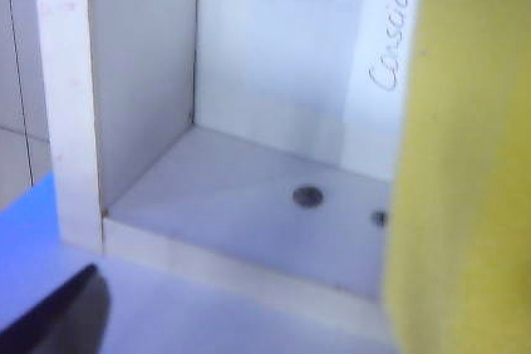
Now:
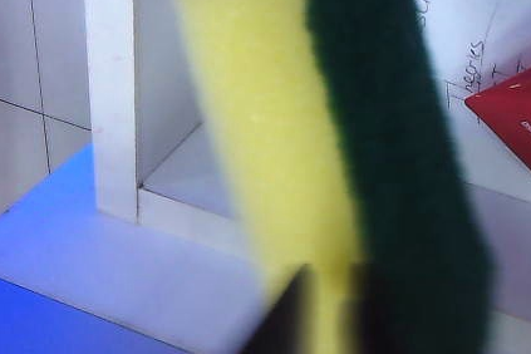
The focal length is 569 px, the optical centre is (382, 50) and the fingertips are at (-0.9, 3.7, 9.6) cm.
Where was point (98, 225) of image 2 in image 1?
[60, 256]
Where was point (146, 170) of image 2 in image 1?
[110, 198]
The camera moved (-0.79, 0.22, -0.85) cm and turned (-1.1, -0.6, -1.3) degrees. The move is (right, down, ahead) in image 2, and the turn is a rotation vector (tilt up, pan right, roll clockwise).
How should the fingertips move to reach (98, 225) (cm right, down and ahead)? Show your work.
Match in image 1: (60, 256)
Lens distortion: small
Corrected for the turn = (60, 256) rotated by (1.1, 0.6, 1.3) degrees = (66, 235)
Parallax in x = 66 - 98 = -32 px
Pixels from centre = 66 - 382 = -316 px
Depth = (focal length · move right - pixels from centre · move ahead) / parallax = (569 · (-0.79) - (-316) · (-0.85)) / (-32) = (-449.51 - 268.6) / (-32) = -718.11 / (-32) = 22.4 cm
Right of the camera ≈ -11.1 cm
Down from the camera ≈ 6.8 cm
From the fingertips = (right, down, depth) - fingertips = (-11.1, 6.8, 22.4) - (-0.9, 3.7, 9.6) = (-10.2, 3.1, 12.8) cm
If I closed now, would that point be between the fingertips? no
